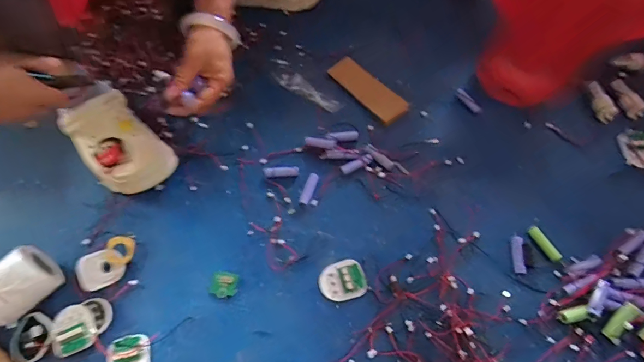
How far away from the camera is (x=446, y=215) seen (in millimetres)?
567

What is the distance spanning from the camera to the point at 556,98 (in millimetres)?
641

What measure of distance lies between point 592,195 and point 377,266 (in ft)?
1.217

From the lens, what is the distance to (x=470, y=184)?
23.48 inches

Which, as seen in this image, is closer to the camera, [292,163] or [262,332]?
[262,332]

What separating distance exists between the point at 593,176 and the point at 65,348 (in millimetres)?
779

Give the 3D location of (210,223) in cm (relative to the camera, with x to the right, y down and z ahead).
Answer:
(-16.3, 6.2, 58.3)

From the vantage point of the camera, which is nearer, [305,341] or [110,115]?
[305,341]

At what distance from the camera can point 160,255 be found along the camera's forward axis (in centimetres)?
56.2

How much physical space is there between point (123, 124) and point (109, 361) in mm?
317

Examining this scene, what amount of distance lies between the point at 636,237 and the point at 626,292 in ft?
0.260

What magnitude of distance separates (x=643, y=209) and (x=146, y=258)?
731mm

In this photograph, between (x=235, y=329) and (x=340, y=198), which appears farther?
(x=340, y=198)

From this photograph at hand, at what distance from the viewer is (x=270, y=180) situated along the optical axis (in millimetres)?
596

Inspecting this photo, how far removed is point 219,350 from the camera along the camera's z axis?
0.514m

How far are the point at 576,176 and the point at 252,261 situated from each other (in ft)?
1.711

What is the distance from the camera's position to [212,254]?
0.564 m

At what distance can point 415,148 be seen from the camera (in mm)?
616

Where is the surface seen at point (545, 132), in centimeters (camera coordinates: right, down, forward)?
(35.5, -7.7, 63.2)

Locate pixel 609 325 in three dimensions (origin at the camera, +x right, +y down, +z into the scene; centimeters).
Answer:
(35.5, 17.9, 49.1)

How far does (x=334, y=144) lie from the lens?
0.608 m
